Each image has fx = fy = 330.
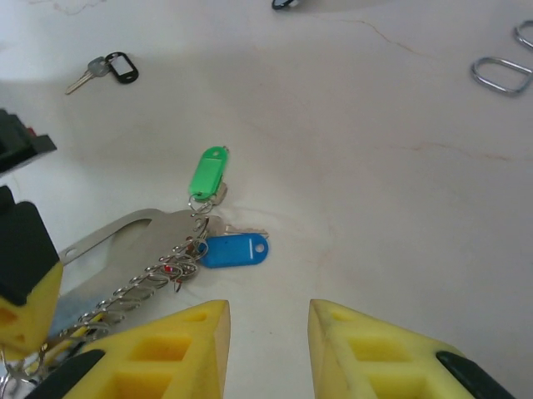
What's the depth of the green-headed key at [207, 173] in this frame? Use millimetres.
254 mm
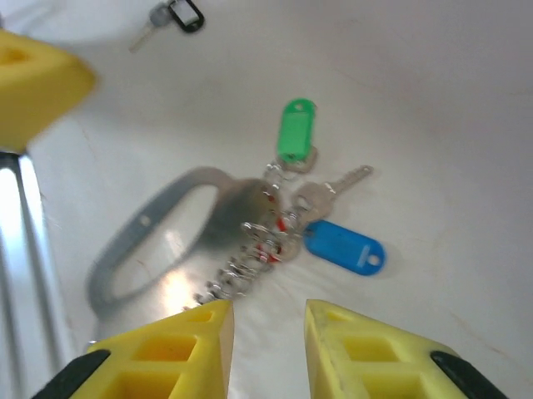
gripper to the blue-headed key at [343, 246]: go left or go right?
Right
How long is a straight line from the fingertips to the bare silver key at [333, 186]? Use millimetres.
126 mm
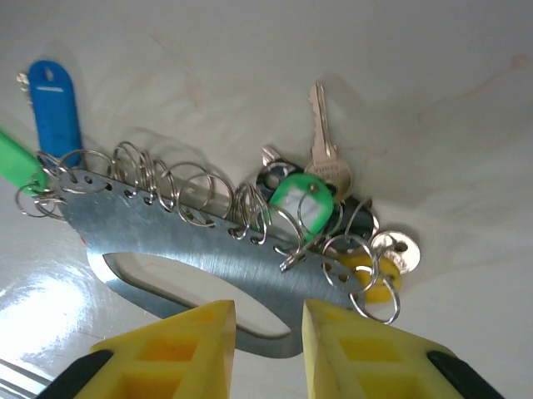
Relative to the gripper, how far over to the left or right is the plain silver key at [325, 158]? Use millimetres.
Right: 20 mm
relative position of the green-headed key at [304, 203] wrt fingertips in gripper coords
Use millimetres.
Right: 13 mm / up: 16 mm / forward: 39 mm
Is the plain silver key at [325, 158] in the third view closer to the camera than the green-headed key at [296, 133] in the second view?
Yes
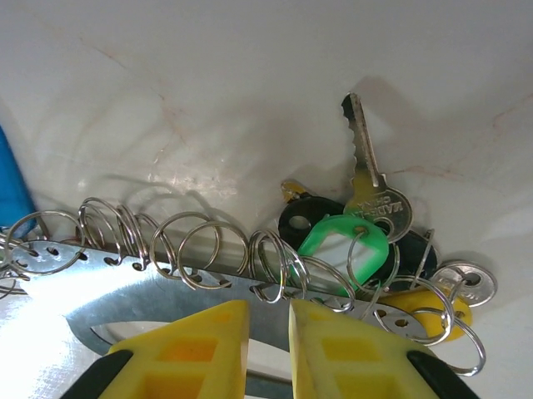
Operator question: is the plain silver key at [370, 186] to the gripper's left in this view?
No
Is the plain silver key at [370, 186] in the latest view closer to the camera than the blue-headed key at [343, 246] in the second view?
Yes
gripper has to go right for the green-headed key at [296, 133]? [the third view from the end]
Yes
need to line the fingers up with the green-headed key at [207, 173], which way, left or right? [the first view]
Left
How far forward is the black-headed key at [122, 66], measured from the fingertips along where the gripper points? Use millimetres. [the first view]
275 mm
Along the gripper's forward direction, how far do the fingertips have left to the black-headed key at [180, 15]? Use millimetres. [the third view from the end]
257 mm
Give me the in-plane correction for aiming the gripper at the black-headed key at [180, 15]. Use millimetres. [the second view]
Left: 78 mm / up: 89 mm
